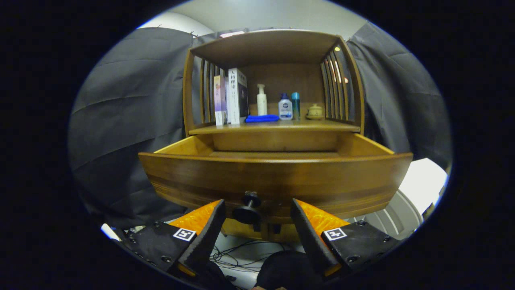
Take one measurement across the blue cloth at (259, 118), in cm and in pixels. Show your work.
Actual span ≈ 13.3 cm
Edge pixels: (245, 119), (278, 117)
Apparent span = √((278 - 245)² + (119 - 117)²) = 33 px
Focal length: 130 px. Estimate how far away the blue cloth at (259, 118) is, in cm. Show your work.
Depth = focal length · actual span / apparent span = 130 · 13.3 / 33 = 52.4 cm
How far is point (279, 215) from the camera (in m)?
0.178
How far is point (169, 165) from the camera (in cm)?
18.4
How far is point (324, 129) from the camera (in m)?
0.309
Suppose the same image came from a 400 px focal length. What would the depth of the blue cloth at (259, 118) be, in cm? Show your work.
Depth = focal length · actual span / apparent span = 400 · 13.3 / 33 = 161.2 cm
